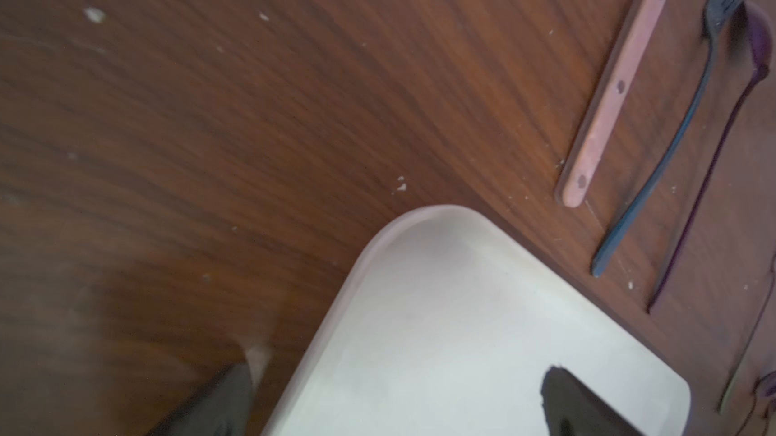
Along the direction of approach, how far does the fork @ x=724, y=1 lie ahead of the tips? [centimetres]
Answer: 16.9 centimetres
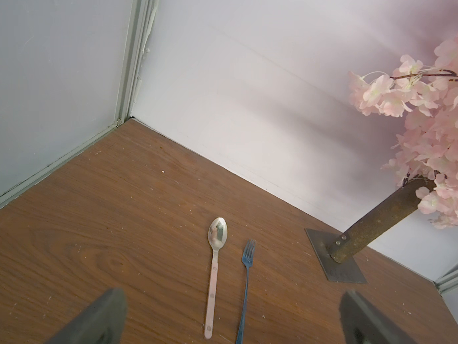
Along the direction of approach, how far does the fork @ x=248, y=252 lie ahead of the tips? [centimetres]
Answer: 30.4 centimetres
